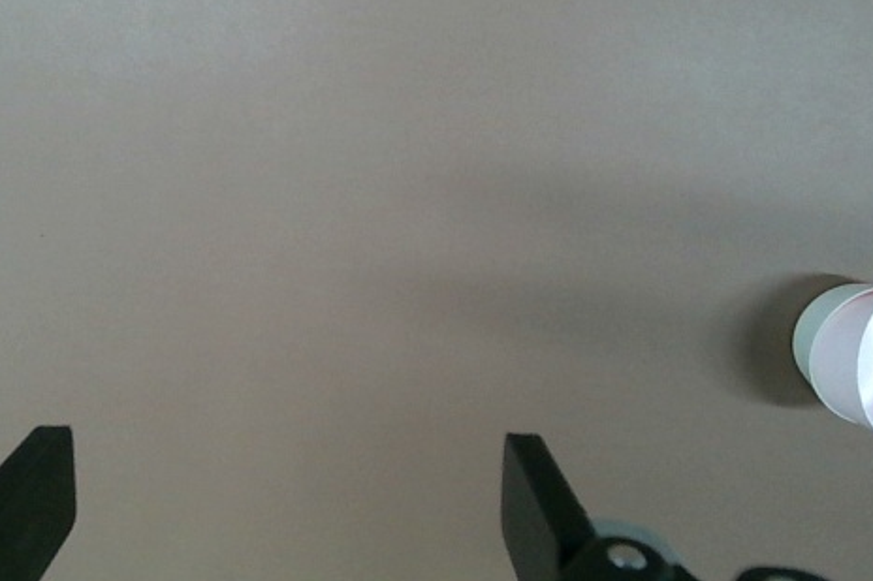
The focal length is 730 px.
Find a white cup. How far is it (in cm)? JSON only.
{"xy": [862, 337], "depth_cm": 55.5}
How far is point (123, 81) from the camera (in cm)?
60.3
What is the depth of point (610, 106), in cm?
59.5
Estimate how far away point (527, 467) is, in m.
0.13
